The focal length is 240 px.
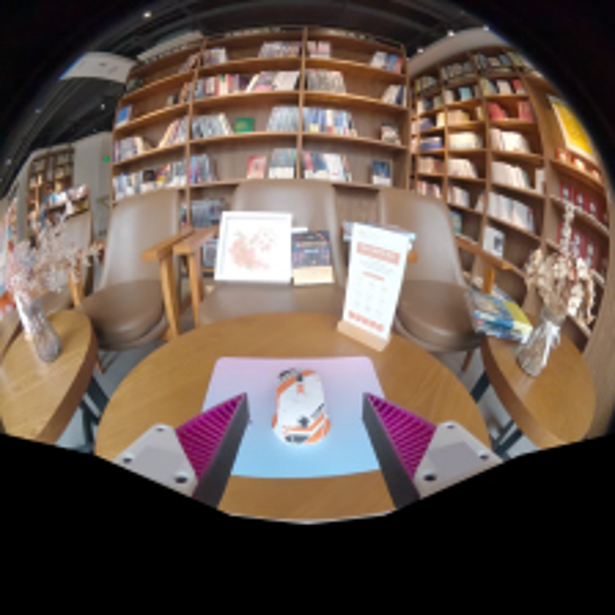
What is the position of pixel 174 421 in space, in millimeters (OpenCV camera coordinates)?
(-182, 157, 263)

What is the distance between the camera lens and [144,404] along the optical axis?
27.4 centimetres

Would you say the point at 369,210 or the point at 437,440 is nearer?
the point at 437,440

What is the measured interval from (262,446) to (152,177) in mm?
2220

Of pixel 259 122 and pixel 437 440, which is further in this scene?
pixel 259 122

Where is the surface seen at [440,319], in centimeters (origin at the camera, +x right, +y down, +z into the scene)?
(44.0, 4.4, 71.1)

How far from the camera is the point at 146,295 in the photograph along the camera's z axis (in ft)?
2.531

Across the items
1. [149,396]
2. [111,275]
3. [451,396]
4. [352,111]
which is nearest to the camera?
[149,396]

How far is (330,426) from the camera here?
0.281m

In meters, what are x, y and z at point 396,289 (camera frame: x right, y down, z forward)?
(0.144, -0.028, 0.372)

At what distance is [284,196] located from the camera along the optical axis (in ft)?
3.075

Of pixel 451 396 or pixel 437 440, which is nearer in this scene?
pixel 437 440

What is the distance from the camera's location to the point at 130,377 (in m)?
0.313

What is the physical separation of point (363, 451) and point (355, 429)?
0.114ft

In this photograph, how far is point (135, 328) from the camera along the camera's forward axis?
617 millimetres

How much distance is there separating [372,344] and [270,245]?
61.0 centimetres

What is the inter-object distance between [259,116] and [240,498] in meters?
2.258

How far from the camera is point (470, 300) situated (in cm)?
54.2

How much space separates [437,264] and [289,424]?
1055 millimetres

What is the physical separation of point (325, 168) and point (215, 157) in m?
0.944

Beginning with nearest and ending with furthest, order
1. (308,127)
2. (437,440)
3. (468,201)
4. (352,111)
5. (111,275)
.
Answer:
(437,440) → (111,275) → (308,127) → (352,111) → (468,201)

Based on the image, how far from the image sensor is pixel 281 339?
443 mm

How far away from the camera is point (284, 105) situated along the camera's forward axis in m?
1.445
